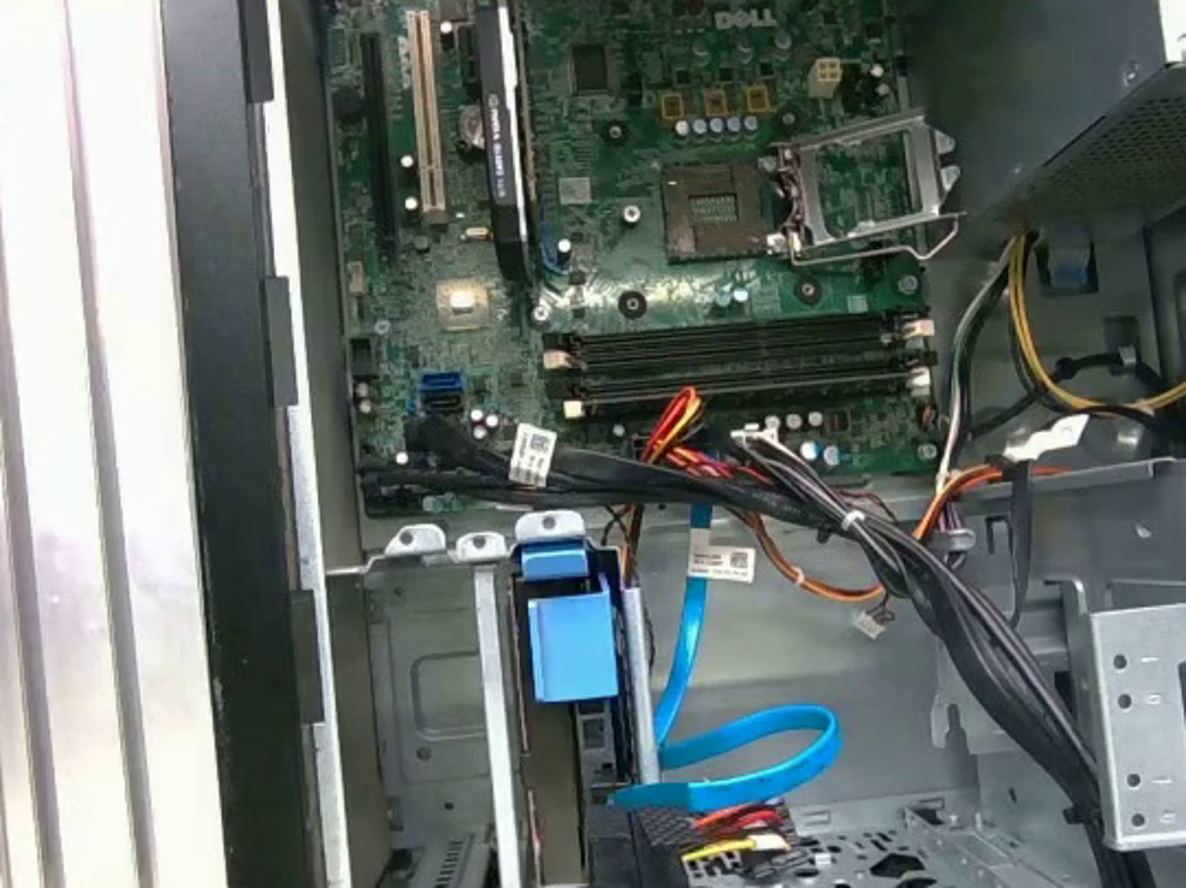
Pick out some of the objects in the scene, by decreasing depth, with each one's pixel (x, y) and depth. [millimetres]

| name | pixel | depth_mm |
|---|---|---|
| black RAM slot | [378, 121] | 360 |
| black RAM slot | [770, 340] | 357 |
| black RAM slot | [724, 389] | 334 |
| metal drive bracket | [555, 525] | 219 |
| blue plastic latch | [573, 639] | 219 |
| metal drive bracket | [413, 544] | 217 |
| blue plastic latch | [555, 558] | 216 |

